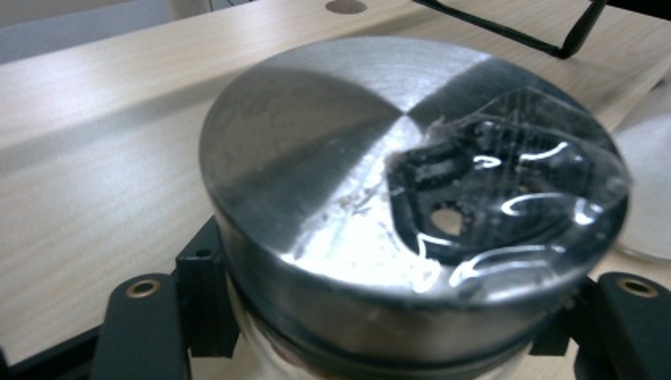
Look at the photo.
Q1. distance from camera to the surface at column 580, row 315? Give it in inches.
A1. The surface at column 580, row 315 sits about 3.2 in away.

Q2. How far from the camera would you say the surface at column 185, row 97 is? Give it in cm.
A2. That's 26.2 cm.

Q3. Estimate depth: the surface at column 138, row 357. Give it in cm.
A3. That's 5.9 cm.

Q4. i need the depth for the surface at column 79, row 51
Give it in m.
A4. Close to 0.312 m.

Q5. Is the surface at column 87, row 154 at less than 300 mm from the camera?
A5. Yep.

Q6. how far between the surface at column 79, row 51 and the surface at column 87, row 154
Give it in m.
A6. The distance is about 0.164 m.

